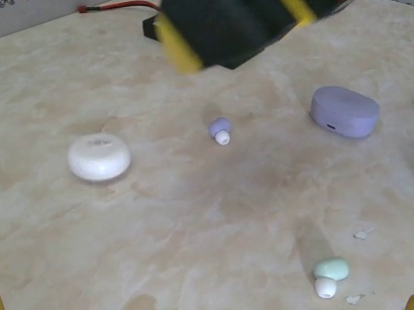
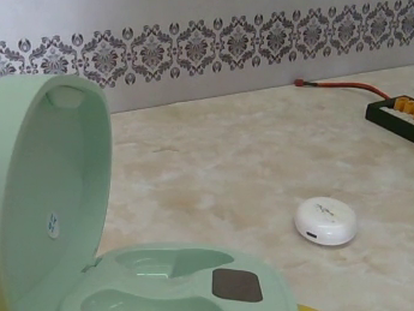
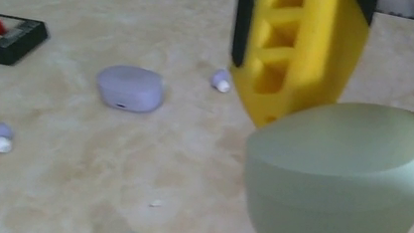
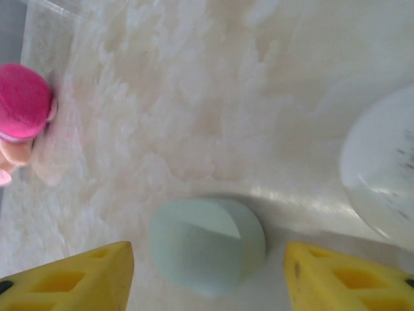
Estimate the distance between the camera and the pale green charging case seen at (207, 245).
around 10.7 centimetres
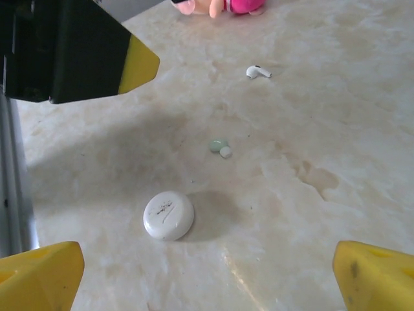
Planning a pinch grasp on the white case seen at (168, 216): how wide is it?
around 4.9 centimetres
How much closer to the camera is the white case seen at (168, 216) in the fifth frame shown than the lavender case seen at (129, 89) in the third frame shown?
10.6 centimetres
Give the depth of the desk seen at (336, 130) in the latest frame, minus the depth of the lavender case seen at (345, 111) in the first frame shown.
-6.4 centimetres
